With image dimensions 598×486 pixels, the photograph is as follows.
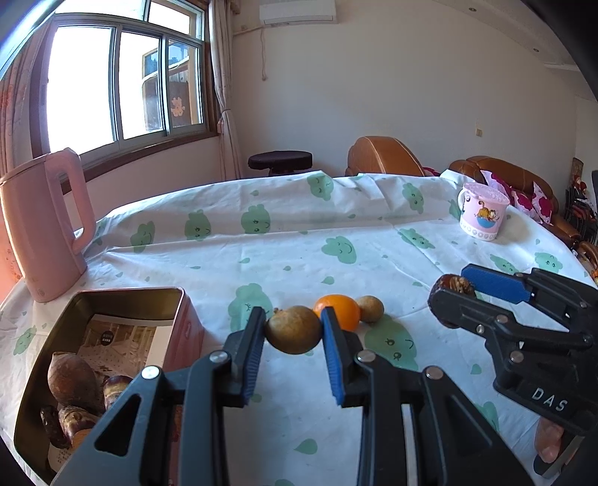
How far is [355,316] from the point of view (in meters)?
0.175

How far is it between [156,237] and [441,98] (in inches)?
112.01

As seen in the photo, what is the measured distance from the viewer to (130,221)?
31.2 cm

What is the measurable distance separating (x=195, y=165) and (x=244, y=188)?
168.0cm

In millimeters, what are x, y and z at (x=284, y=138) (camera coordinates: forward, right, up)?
(2203, -85, 1252)

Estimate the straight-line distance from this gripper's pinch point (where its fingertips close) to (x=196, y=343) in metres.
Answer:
0.093

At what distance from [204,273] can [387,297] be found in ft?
0.676

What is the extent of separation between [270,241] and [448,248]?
26.9 cm

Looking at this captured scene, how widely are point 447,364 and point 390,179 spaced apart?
34.5cm

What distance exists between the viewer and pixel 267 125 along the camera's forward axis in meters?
2.142

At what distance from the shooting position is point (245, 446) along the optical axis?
4.17 inches

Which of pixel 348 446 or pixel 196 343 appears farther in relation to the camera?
pixel 196 343

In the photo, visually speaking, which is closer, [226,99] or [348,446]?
[348,446]

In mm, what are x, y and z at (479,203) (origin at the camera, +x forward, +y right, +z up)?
(288, 321, 89)

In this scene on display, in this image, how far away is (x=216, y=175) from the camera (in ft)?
6.787

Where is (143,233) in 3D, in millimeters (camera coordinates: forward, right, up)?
(312, -241, 37)

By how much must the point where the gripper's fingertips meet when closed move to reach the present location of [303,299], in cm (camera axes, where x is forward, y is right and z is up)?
(8.9, 1.1, -0.7)

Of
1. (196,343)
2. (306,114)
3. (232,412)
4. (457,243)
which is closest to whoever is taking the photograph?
(232,412)

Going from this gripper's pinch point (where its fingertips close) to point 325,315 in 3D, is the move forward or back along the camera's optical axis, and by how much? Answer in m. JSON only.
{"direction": "back", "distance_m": 0.019}

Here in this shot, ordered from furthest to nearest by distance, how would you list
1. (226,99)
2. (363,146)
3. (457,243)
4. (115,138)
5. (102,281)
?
(226,99)
(363,146)
(115,138)
(457,243)
(102,281)

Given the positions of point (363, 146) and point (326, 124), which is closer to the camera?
point (363, 146)

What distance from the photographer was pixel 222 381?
0.070 m

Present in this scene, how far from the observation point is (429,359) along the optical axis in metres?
0.151

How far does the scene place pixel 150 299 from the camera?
0.175 metres

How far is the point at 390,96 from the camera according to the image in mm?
1792

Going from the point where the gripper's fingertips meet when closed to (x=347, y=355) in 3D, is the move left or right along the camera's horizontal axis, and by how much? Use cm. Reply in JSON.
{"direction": "right", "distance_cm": 2.1}

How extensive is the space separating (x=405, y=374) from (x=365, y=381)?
1.7 cm
